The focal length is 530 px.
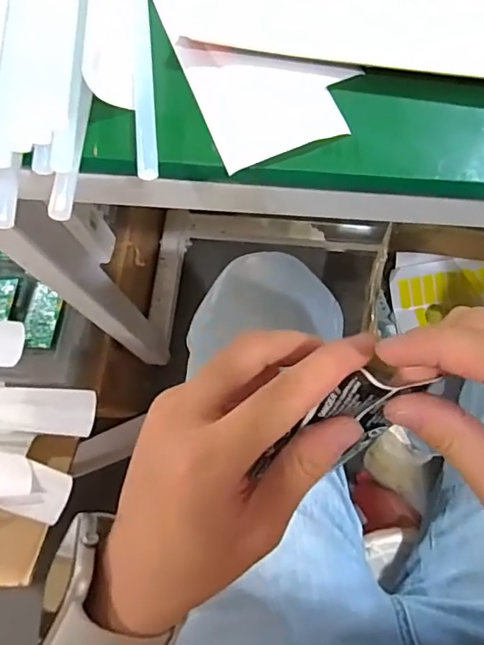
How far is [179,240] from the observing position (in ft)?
3.531

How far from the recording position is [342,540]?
44.9 cm

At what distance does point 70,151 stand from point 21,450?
563 mm

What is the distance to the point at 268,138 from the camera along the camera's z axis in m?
0.299

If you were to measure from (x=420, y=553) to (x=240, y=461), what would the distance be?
0.350 meters

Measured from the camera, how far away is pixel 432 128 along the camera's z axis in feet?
0.971

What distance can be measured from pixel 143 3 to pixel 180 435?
28.1 centimetres

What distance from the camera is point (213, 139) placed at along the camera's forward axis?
0.302 m

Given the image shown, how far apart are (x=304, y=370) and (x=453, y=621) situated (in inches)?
12.56

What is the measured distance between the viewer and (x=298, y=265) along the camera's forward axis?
1.741 feet

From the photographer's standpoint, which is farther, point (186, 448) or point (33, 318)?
point (33, 318)

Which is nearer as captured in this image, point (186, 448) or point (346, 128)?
point (186, 448)

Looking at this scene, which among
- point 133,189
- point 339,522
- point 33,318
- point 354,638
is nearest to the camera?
point 133,189

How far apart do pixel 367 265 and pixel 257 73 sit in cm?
86.5

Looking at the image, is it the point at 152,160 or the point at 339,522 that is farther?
the point at 339,522

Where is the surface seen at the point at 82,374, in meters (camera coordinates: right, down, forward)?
(-0.228, 0.069, 0.809)

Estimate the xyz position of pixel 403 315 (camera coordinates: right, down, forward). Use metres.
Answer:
(0.327, -0.016, 1.047)

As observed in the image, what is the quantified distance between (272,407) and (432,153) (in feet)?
0.609

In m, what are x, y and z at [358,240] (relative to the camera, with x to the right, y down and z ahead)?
(0.239, -0.169, 1.043)

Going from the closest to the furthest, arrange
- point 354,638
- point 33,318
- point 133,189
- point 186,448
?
point 186,448, point 133,189, point 354,638, point 33,318

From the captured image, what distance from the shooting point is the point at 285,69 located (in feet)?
1.013

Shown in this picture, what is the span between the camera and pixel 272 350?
22.6cm

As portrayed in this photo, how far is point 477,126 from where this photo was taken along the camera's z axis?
29.4 cm
